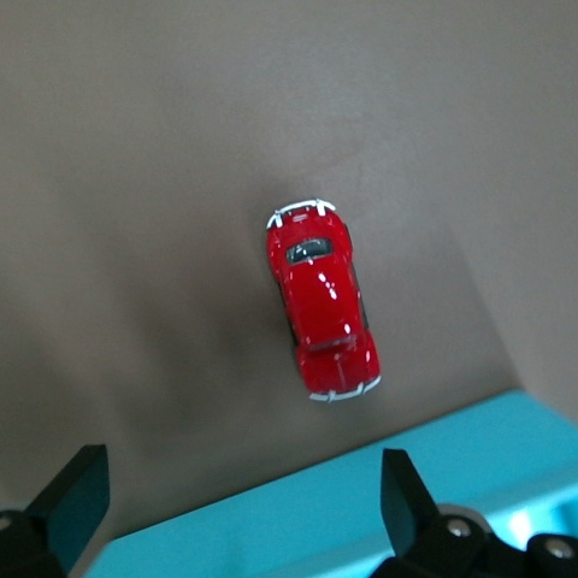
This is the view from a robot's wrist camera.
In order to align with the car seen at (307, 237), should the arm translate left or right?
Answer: right
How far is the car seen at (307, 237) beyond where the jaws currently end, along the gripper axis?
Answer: 9.3cm
